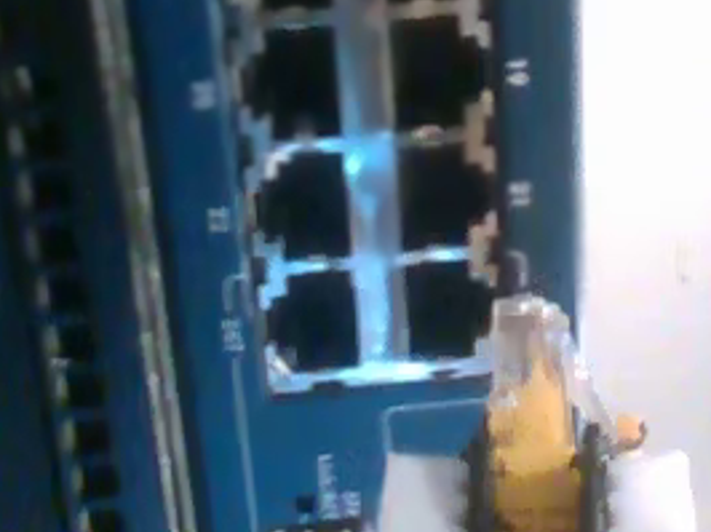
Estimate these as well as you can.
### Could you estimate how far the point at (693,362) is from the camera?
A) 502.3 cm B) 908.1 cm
A)

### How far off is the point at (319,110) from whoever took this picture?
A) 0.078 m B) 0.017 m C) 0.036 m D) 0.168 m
D)

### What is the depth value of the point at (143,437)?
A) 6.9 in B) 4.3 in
A)

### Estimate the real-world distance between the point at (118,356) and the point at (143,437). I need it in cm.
1.0 cm

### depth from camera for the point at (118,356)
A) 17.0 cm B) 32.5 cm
A)

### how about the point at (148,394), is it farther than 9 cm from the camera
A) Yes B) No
A)

